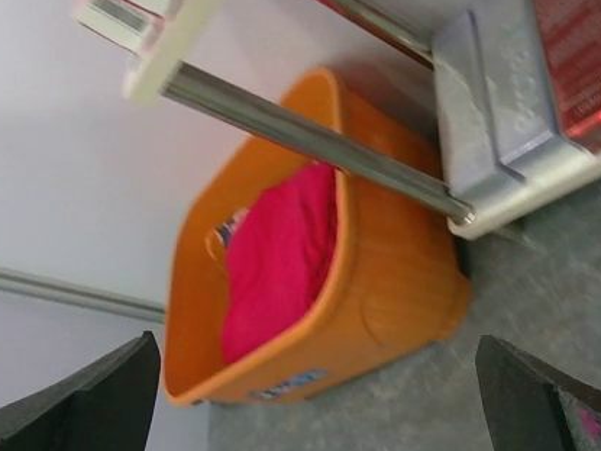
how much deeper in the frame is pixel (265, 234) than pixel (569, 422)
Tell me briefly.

About 59.1 cm.

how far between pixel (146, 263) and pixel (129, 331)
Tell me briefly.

16.9 cm

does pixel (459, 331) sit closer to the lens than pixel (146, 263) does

Yes

